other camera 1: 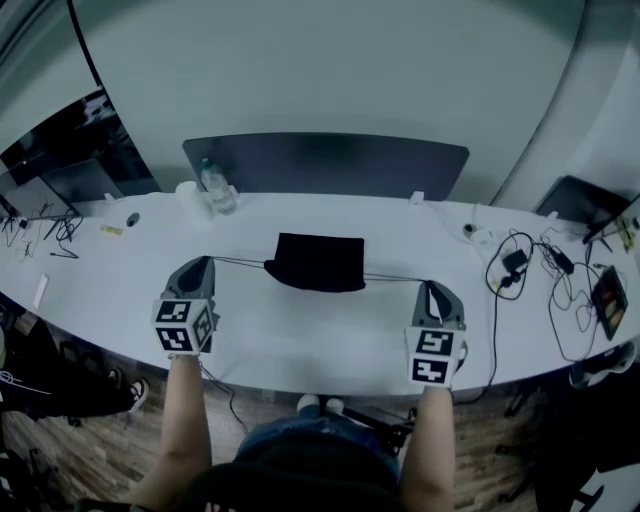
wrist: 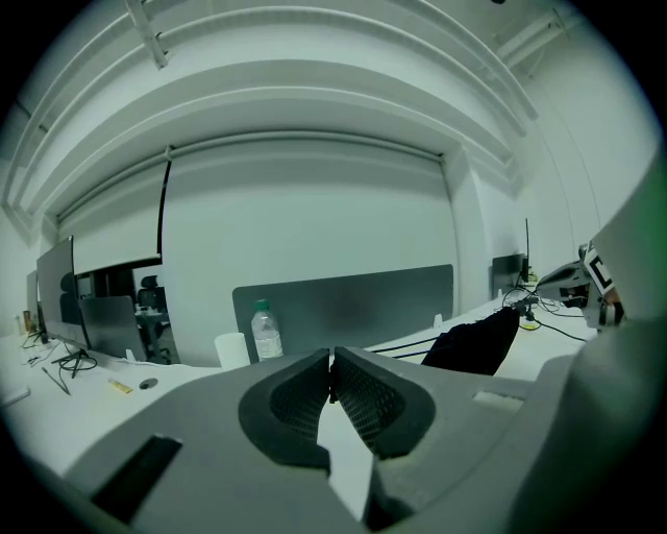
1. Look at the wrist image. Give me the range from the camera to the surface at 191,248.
I'd estimate 58.4 centimetres.
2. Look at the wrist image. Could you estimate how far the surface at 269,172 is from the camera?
The surface at 269,172 sits about 66.3 centimetres away.
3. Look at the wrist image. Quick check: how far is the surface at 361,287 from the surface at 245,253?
About 51.6 centimetres apart.
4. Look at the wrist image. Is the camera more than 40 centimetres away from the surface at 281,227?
Yes.
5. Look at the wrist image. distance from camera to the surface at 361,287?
Around 47.3 centimetres.
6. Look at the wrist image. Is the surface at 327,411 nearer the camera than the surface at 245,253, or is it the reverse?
The closer one is the surface at 327,411.
